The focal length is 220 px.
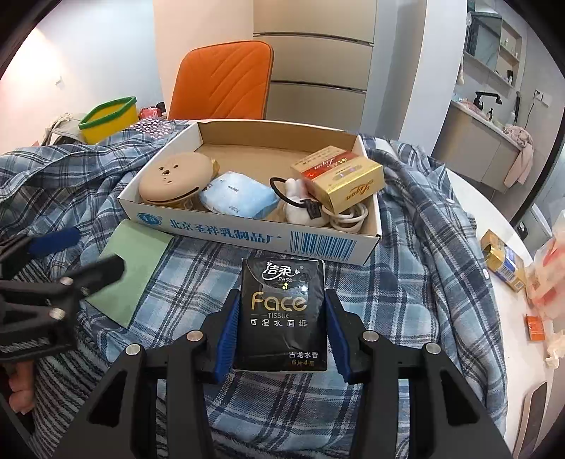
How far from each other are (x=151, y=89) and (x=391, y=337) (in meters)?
3.610

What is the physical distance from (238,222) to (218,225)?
0.065ft

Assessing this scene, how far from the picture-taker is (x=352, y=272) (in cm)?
17.5

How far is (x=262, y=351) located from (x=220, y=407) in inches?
2.28

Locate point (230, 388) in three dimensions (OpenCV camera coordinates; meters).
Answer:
(-0.034, 0.097, 0.113)

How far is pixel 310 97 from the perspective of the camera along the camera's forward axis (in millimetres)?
841

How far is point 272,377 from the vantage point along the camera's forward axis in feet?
0.394

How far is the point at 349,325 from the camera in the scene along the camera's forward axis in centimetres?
8.6

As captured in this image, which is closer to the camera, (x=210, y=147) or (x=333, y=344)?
(x=333, y=344)

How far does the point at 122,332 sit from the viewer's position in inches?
4.93

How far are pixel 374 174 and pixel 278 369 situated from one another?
0.512 feet

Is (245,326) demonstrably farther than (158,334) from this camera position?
No

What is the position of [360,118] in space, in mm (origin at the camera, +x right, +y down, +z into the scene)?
(373, -569, 873)

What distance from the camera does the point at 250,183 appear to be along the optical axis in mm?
188

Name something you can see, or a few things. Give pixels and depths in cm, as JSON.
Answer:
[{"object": "orange chair", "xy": [226, 81], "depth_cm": 39.8}, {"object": "cardboard box", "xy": [247, 236], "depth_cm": 17.2}, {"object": "tan round case", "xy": [175, 178], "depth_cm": 18.6}, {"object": "gold-red carton", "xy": [340, 176], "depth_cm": 16.8}, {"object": "blue tissue pack", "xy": [238, 199], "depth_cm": 17.6}, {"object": "blue plaid shirt", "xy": [417, 254], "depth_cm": 18.4}]

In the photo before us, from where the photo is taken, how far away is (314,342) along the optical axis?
9.8 cm

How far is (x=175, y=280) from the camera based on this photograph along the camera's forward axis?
162 mm

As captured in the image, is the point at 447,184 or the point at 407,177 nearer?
the point at 407,177
